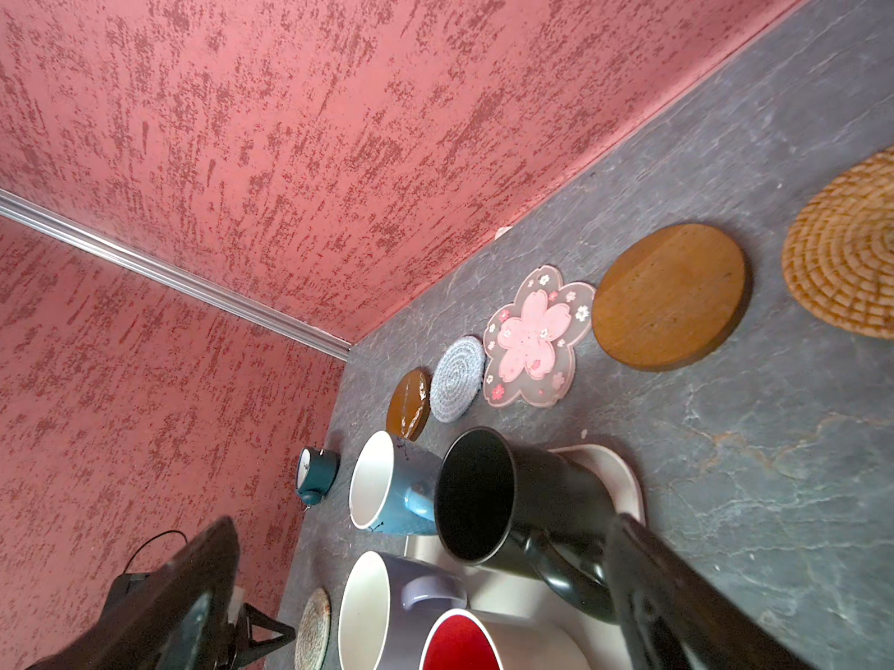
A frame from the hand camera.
Which way should a virtual pan shift the view, right or left, so that the wicker disc near (855,253) drifts toward the edge? Return JSON.

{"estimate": "left"}

In a mirror-image copy of this photo, is the wicker disc near (855,253) to the left or right of the black mug near (526,514)? Return JSON.

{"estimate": "left"}

